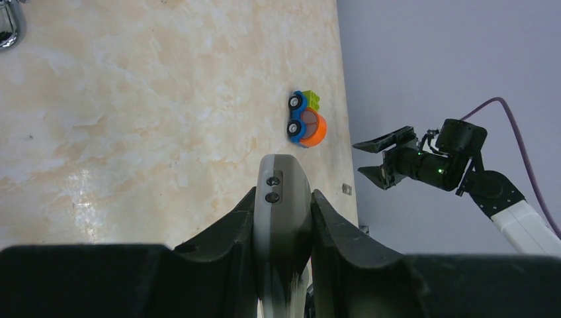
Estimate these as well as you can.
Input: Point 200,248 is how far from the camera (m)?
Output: around 0.073 m
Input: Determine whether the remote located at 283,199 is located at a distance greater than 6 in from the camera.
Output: no
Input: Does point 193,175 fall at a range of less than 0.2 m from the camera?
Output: no
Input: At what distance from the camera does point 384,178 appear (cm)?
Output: around 58.5 cm
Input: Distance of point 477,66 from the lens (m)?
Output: around 0.669 m
